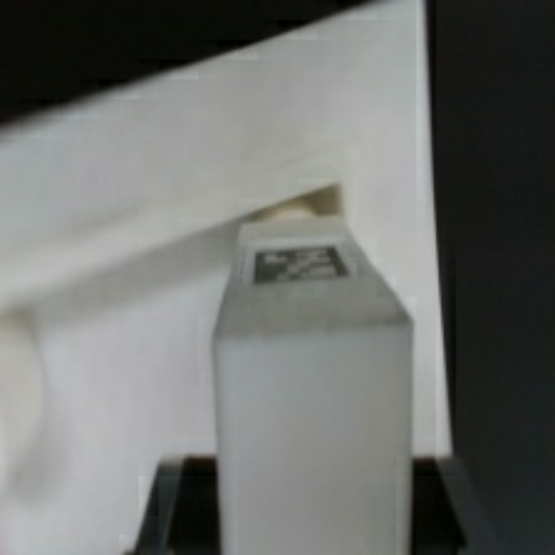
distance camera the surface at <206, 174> 0.117 m
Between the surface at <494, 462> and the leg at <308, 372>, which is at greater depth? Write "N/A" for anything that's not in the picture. the surface at <494, 462>
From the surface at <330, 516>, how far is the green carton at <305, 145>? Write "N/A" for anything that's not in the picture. N/A
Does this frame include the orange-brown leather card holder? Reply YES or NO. NO
